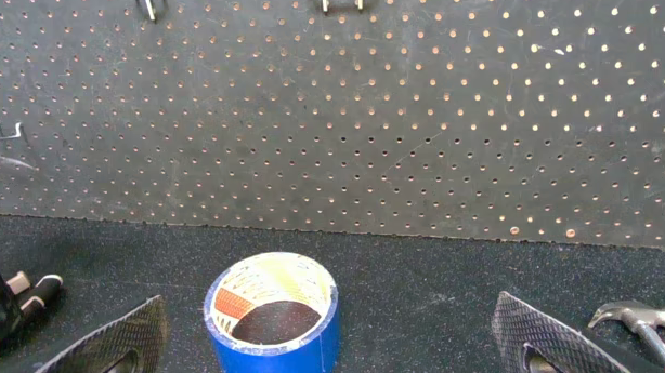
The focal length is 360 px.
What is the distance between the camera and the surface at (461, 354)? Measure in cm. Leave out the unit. 25
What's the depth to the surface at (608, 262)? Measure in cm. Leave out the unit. 32
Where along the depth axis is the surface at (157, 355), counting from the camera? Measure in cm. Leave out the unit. 9
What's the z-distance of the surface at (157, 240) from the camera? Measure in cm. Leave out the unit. 38
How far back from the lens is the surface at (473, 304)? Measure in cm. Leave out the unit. 29
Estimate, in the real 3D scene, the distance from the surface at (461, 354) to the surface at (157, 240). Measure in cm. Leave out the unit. 31
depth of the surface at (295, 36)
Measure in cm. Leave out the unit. 30
